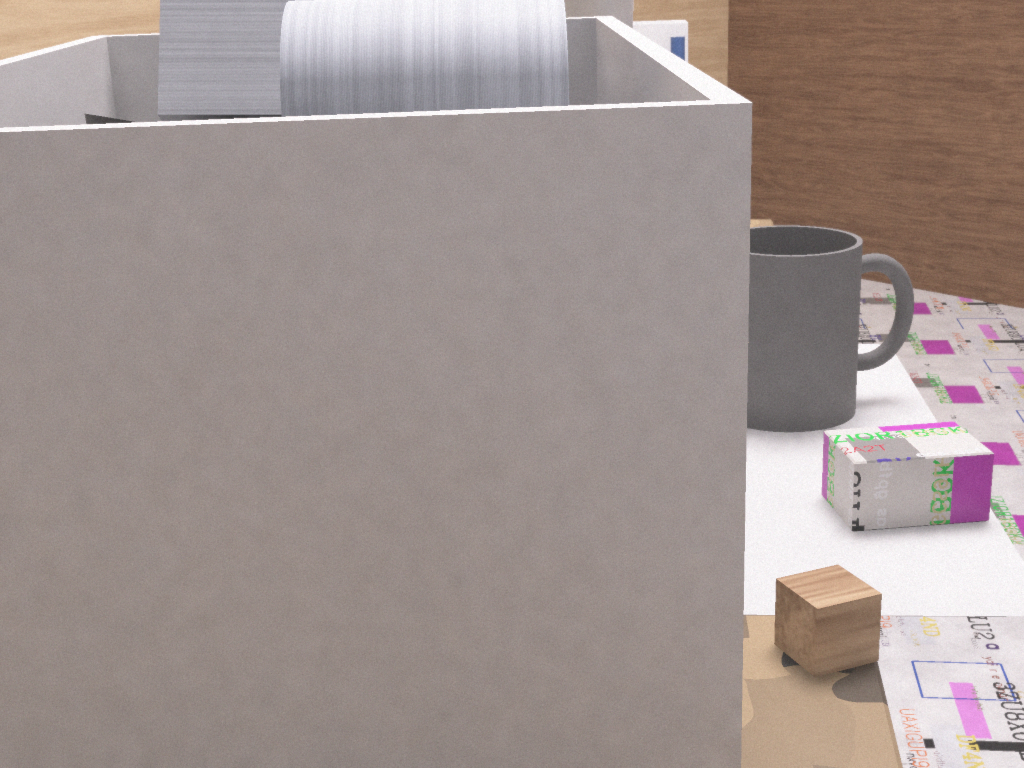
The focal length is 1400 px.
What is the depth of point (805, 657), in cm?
51.2
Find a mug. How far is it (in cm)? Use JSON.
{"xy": [812, 325], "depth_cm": 73.5}
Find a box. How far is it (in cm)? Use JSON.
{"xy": [906, 476], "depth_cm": 62.1}
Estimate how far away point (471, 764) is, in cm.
39.5
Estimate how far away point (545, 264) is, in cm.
35.1
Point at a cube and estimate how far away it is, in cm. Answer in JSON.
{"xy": [827, 620], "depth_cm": 50.3}
